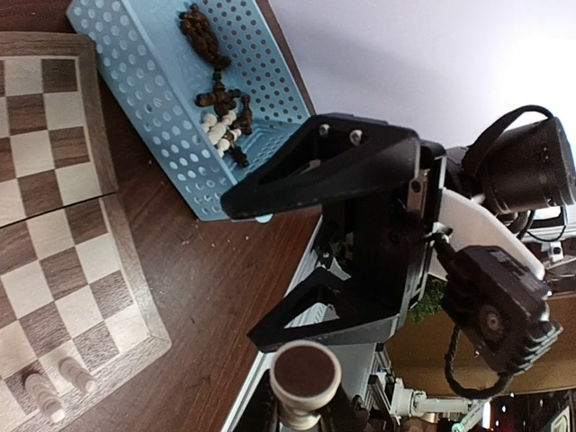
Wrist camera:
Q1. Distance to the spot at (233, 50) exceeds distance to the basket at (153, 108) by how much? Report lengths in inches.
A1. 5.4 inches

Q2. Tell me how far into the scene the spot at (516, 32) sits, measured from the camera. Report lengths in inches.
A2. 16.9 inches

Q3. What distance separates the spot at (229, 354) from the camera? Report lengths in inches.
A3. 13.3 inches

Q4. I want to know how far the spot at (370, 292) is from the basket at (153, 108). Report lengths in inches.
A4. 8.7 inches

